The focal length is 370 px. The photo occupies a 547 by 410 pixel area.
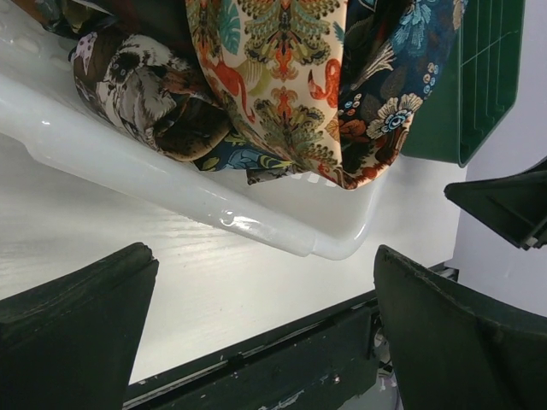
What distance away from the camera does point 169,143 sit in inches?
6.03

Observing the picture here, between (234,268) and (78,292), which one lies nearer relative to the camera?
(78,292)

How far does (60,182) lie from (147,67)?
100 millimetres

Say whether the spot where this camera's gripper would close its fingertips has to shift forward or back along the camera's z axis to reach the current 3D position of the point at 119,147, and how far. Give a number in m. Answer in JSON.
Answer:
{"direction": "back", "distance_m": 0.031}

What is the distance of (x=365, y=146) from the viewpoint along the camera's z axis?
151 millimetres

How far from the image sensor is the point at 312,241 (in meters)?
0.202

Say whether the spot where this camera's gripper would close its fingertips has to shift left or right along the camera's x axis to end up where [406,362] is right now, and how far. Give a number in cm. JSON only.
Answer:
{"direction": "right", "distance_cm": 4.4}

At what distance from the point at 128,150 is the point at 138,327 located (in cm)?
6.2

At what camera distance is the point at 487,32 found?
1.687 feet

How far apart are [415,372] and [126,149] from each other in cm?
11.0

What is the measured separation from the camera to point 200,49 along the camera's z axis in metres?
0.141

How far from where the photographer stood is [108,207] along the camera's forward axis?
222 millimetres

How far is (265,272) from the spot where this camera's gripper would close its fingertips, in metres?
0.197

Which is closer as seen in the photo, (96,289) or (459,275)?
(96,289)

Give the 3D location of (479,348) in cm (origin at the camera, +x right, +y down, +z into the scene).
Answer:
(3.9, 2.7, 6.9)

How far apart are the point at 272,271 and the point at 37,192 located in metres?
0.209

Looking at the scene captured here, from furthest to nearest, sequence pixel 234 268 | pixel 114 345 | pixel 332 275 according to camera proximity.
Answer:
pixel 332 275
pixel 234 268
pixel 114 345

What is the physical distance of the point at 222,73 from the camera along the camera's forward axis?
13.5 centimetres

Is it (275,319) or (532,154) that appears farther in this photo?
(532,154)

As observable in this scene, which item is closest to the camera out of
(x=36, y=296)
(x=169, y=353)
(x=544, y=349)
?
(x=544, y=349)

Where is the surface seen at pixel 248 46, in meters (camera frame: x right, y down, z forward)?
(-0.008, -0.051, 0.120)

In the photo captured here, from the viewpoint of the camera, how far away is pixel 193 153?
160 mm

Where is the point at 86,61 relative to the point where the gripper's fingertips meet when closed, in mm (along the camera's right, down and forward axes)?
(-73, -78, 4)

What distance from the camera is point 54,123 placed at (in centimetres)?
10.4

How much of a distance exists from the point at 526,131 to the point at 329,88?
2.642 feet

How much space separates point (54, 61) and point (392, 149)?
0.172 m

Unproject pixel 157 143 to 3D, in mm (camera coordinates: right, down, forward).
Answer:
(-44, -23, 140)
